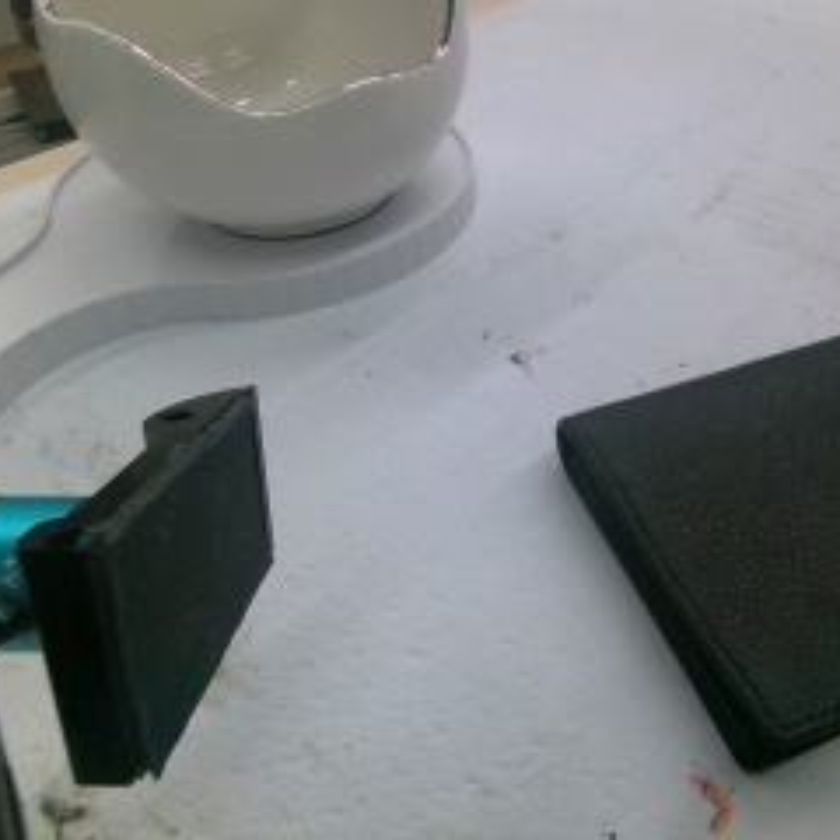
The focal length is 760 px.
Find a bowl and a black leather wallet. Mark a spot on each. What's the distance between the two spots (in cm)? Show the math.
Bowl: pixel (309, 106), depth ≈ 21.8 cm
Black leather wallet: pixel (722, 463), depth ≈ 18.8 cm
Difference across the image ≈ 14.9 cm
Depth difference = 21.8 - 18.8 = 3.0 cm
Total distance = √(difference across the image² + depth difference²) = √(14.9² + 3.0²) = 15.2 cm
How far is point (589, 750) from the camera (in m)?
0.154
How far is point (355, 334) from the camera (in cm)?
25.5
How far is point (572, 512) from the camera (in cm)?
19.9
